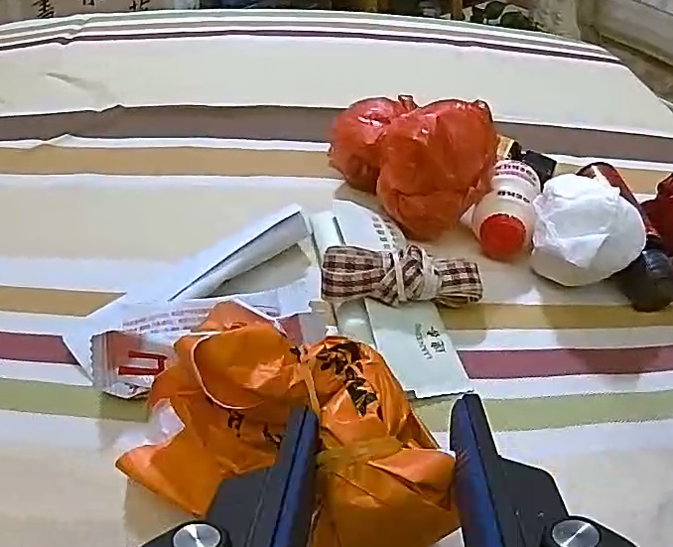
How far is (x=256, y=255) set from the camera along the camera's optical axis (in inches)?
8.27

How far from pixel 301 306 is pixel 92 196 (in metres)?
0.124

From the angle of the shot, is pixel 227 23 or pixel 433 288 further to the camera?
pixel 227 23

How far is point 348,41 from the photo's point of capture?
1.295ft

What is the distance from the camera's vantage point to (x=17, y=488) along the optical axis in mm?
147

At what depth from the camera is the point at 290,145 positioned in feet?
0.938

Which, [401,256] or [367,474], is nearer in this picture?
[367,474]

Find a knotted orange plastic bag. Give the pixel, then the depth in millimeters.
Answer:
(376, 489), 109 millimeters

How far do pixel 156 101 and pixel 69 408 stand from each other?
201 millimetres

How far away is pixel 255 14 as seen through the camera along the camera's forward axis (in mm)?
434

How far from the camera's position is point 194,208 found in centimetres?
24.5

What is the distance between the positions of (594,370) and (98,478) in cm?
15.8

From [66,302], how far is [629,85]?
1.250 ft

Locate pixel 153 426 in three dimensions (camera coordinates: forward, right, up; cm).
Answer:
(15.5, -5.0, -4.1)

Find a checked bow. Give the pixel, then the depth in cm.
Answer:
(406, 276), 19.1 cm

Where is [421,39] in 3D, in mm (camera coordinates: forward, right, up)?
(408, 59, 167)

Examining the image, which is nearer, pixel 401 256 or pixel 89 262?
pixel 401 256

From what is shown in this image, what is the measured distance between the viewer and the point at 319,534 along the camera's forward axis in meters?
0.120

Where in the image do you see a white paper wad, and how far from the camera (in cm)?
(585,231), 19.2 cm

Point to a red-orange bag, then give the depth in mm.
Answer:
(426, 162), 211 mm

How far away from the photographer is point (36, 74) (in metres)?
0.349
